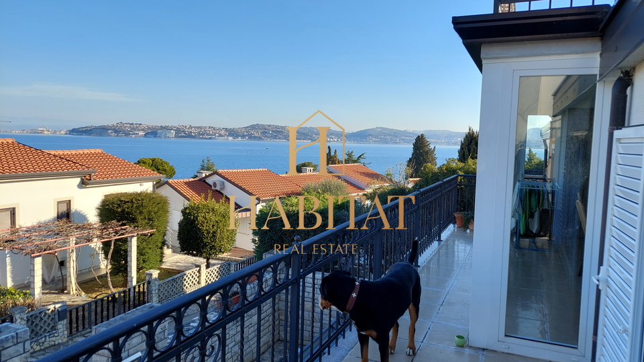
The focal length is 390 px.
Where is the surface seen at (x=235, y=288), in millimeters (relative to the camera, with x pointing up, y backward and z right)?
(-2592, -9500, -2098)

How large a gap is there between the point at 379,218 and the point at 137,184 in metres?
17.3

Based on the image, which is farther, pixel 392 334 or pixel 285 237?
pixel 285 237

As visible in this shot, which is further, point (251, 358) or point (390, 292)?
point (251, 358)

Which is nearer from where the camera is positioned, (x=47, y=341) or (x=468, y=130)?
(x=47, y=341)

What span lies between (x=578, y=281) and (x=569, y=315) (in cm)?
27

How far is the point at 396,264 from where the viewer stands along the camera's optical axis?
2918 mm

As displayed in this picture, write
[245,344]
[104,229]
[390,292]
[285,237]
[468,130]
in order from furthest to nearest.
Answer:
[468,130], [104,229], [285,237], [245,344], [390,292]

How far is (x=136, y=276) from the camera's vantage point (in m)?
14.2

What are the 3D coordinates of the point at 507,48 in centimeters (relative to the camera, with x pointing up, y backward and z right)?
(94, -280, 132)

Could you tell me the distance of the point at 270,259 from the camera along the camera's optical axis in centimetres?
201

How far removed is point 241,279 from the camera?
1.71 m

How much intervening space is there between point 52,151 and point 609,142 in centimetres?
2067

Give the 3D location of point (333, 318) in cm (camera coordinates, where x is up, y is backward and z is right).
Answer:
(-253, -724, 20)

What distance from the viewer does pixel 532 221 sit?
9.81ft

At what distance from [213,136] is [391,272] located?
191 ft

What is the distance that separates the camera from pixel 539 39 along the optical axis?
269 cm

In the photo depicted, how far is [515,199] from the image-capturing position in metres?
2.96

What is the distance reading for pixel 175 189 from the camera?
2236 centimetres

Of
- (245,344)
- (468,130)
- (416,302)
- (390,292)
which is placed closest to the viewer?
(390,292)

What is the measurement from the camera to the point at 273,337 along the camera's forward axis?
86.6 inches

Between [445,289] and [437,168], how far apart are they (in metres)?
9.03

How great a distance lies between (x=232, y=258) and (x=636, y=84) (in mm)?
17206
